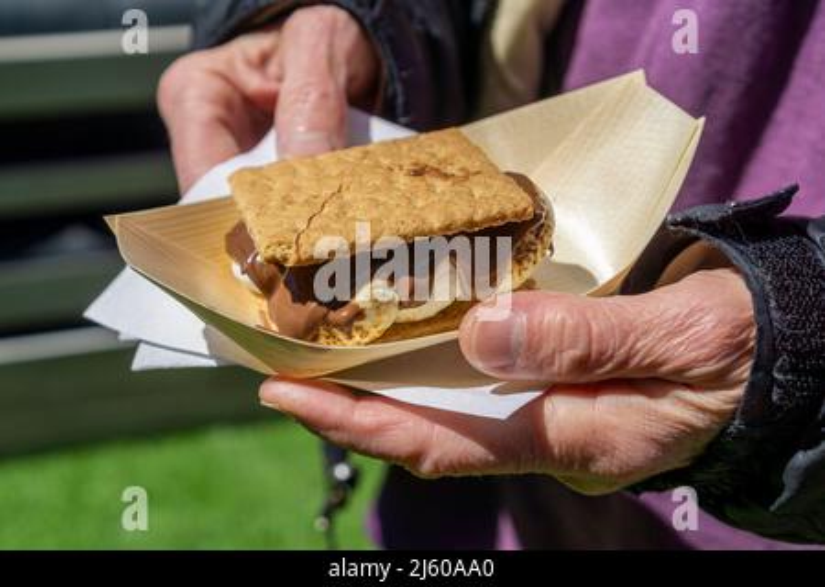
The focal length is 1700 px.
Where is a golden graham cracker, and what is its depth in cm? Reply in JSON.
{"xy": [376, 195], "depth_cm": 39.6}
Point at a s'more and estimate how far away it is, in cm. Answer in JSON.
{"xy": [384, 239], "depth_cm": 38.4}
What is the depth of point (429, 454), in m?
0.374
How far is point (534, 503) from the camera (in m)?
0.482
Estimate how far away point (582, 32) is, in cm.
43.3
